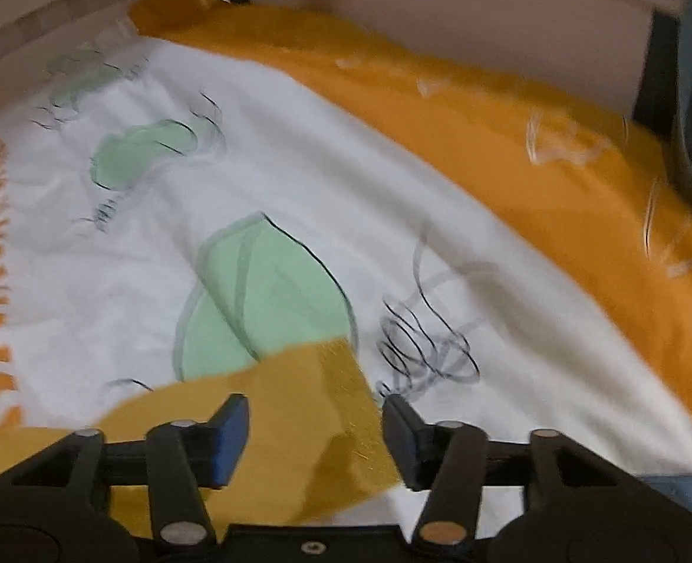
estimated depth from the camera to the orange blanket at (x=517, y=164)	0.241 meters.
